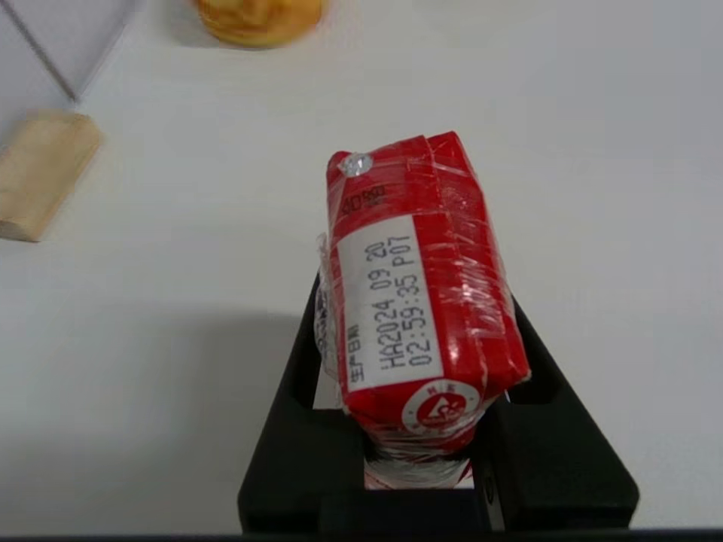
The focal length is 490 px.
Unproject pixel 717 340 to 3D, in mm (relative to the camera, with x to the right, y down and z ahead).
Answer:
(135, 27, 180)

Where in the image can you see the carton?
(420,298)

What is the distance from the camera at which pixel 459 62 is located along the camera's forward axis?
0.886 feet

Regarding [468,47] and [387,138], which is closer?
[387,138]

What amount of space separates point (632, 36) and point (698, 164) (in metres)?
0.094

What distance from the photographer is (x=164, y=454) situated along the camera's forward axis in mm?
178

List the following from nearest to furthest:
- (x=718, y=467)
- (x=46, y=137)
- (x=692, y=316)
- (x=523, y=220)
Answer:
(x=718, y=467) → (x=692, y=316) → (x=523, y=220) → (x=46, y=137)

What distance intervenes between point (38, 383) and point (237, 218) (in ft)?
0.348

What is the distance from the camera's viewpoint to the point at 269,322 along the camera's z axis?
20.1 centimetres

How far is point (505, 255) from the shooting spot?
0.678ft

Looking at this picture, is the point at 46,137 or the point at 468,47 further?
the point at 468,47

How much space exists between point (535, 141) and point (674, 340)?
111 millimetres

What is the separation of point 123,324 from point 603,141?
0.236m

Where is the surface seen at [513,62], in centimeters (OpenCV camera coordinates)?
(8.4, -11.5, 26.6)

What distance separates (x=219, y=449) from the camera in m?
0.177

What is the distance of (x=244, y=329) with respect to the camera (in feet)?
0.658

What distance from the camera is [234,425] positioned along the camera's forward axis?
18.1cm

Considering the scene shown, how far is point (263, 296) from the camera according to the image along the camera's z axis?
0.208 m
